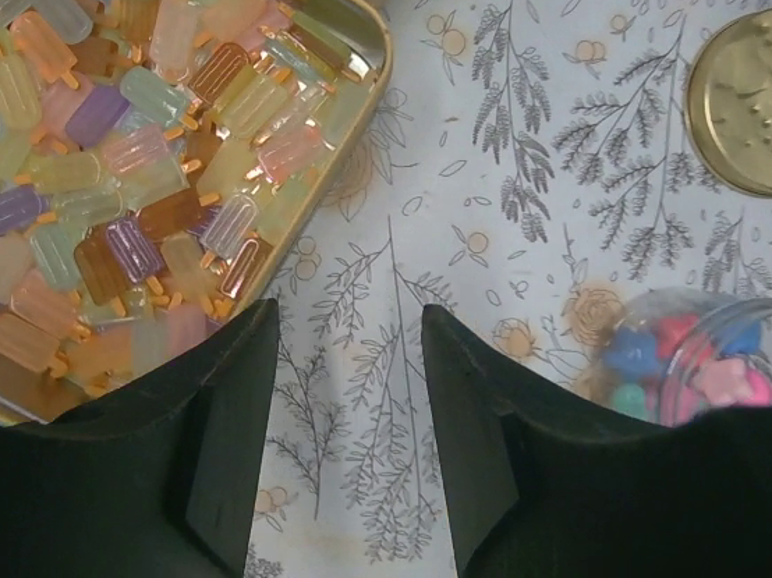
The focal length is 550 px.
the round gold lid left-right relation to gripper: right
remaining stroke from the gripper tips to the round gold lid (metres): 0.12
